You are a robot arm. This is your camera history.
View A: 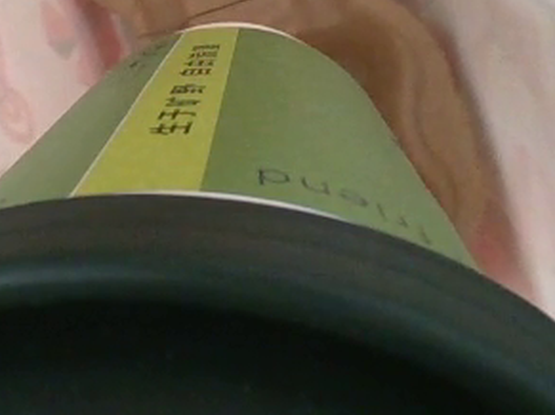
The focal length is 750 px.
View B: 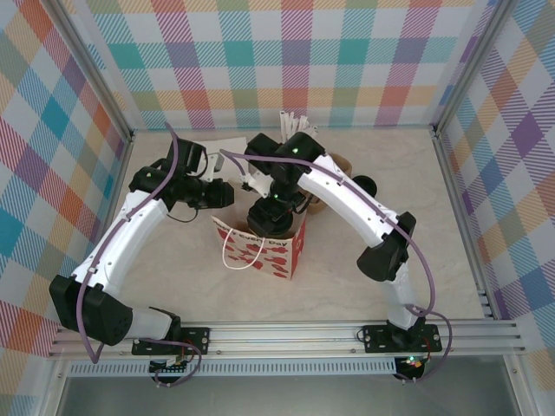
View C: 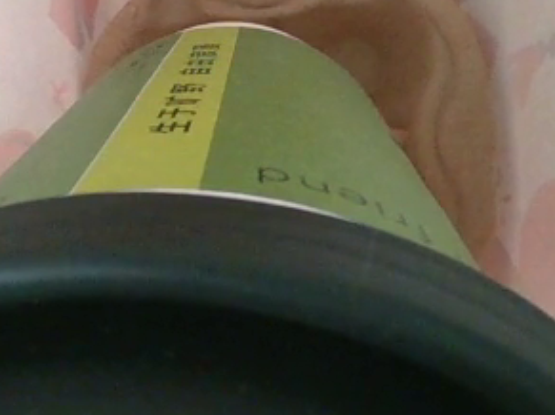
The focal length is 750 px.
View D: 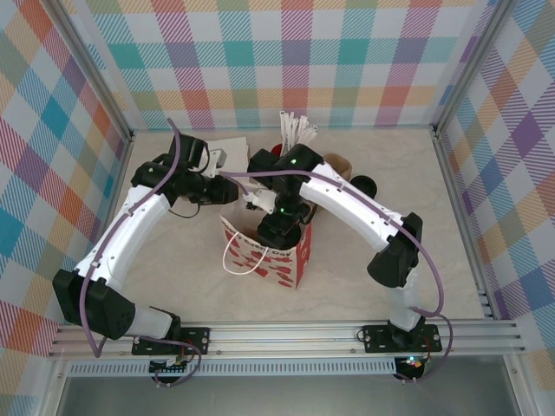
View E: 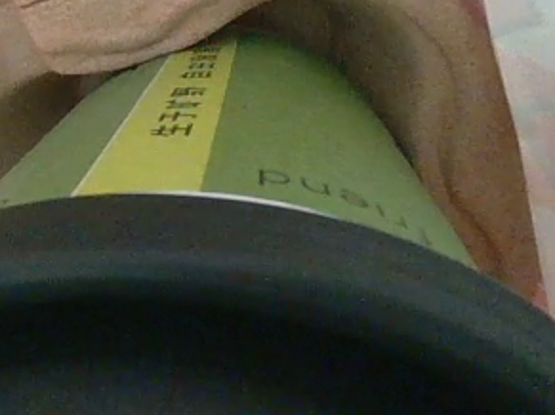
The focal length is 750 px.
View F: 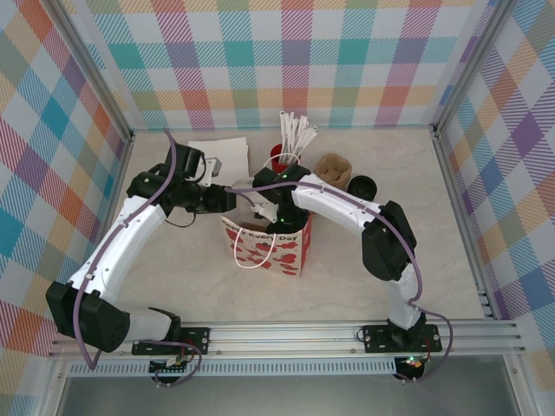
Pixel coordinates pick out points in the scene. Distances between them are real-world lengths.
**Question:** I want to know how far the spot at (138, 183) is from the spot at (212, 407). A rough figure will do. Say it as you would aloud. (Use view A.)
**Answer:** One inch.

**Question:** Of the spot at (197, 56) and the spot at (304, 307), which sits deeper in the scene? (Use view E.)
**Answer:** The spot at (197, 56).

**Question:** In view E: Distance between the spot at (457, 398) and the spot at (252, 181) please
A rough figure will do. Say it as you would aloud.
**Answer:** One inch.

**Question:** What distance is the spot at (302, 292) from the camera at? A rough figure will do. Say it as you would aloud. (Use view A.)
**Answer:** Two inches.

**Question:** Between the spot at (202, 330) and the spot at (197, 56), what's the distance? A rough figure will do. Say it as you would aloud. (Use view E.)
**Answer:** Three inches.

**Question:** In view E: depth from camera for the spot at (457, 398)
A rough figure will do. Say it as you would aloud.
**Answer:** Three inches.

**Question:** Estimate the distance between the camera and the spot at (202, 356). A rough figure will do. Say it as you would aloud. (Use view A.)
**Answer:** Two inches.

